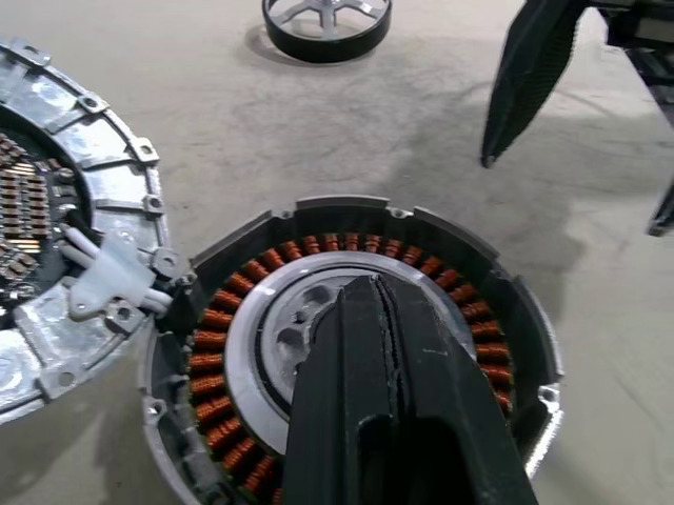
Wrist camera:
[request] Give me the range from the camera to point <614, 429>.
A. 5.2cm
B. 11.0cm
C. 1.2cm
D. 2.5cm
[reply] B.
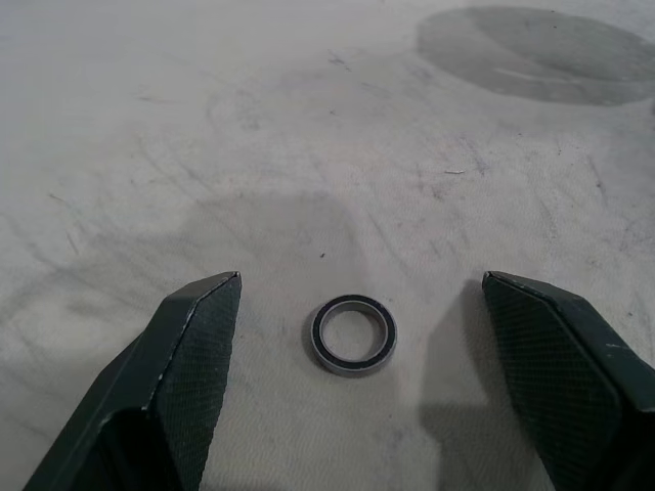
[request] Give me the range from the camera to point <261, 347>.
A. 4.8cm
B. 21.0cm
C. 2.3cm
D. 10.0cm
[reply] D.
